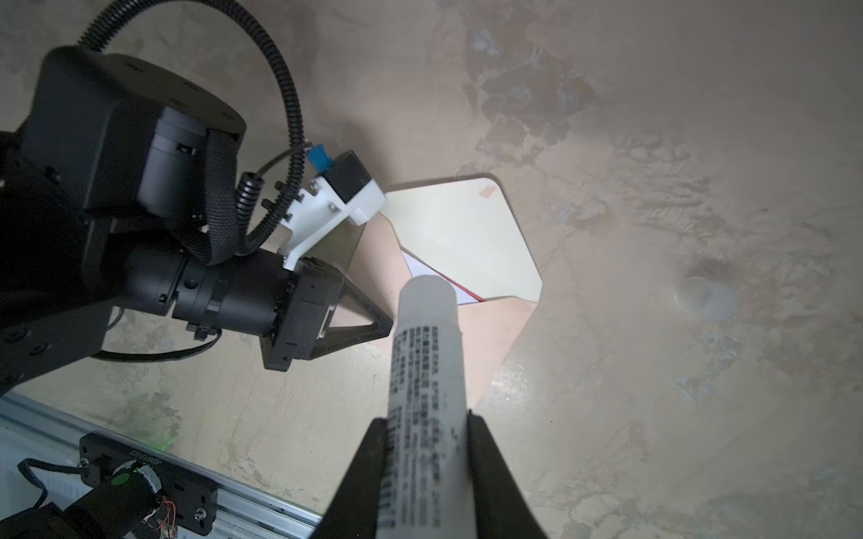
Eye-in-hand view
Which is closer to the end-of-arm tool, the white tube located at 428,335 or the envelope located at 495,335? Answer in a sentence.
The white tube, it's closer.
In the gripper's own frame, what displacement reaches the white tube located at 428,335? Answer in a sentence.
It's 0.2 cm to the right, 2.7 cm up and 1.4 cm forward.
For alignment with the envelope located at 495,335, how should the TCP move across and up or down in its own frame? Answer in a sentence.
The in-plane displacement from the gripper axis to the envelope located at 495,335 amounts to 6.3 cm to the right and 8.5 cm down.
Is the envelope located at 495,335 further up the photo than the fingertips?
Yes.
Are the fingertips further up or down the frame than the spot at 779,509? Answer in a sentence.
The fingertips are further up in the frame.
